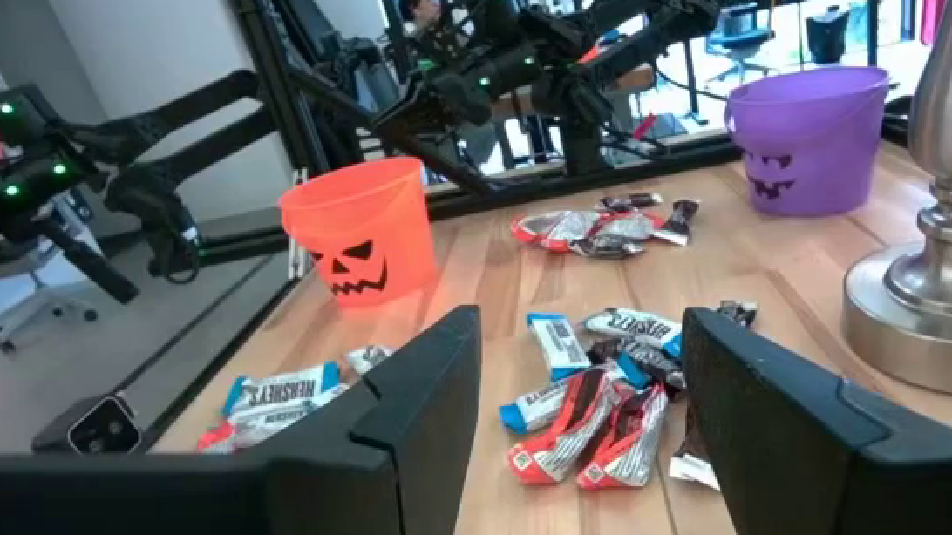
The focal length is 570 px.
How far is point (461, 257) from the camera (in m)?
0.64
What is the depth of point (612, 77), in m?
0.74
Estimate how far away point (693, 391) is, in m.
0.10
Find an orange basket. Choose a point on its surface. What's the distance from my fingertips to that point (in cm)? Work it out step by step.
Where the fingertips would meet: pixel (599, 339), depth ~ 10.9 cm
Orange basket: pixel (354, 213), depth ~ 51.9 cm
Forward = object depth - fingertip depth = 51.9 - 10.9 = 41.0 cm
Right of the fingertips ~ -18.5 cm
Down from the fingertips ~ -4.6 cm
Total distance = sqrt(forward**2 + right**2 + down**2) = sqrt(41.0**2 + (-18.5)**2 + (-4.6)**2) = 45.2 cm
